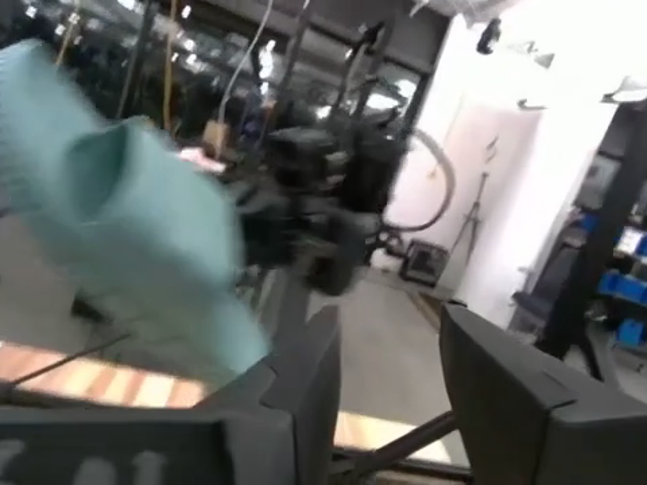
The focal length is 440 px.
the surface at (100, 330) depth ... 90.5 inches.
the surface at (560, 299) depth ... 23.3 inches.
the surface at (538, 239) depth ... 164.5 inches.
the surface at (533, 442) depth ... 2.4 inches.
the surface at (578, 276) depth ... 22.9 inches.
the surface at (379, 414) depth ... 93.9 inches.
